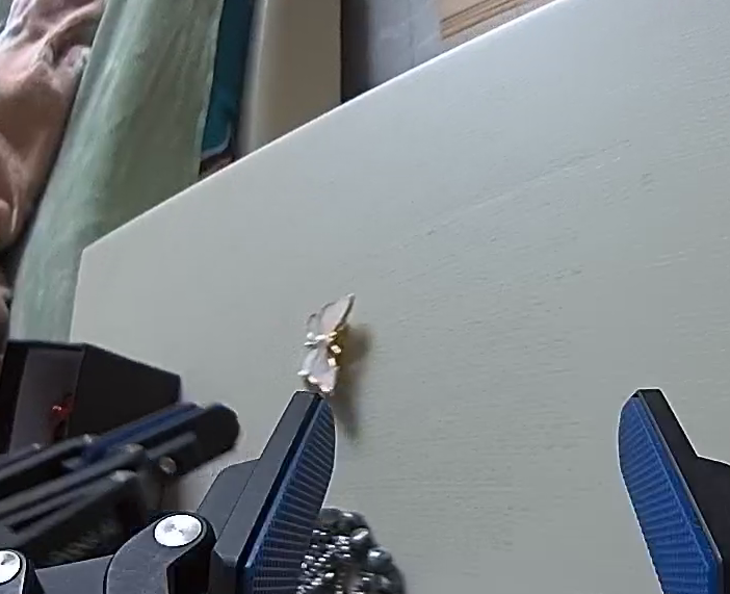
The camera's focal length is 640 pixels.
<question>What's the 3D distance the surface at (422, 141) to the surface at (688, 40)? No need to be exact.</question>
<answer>About 12 cm, straight-line.</answer>
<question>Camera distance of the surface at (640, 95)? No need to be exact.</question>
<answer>Somewhere near 21 cm.</answer>
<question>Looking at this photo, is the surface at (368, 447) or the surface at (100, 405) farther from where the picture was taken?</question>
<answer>Probably the surface at (100, 405).</answer>
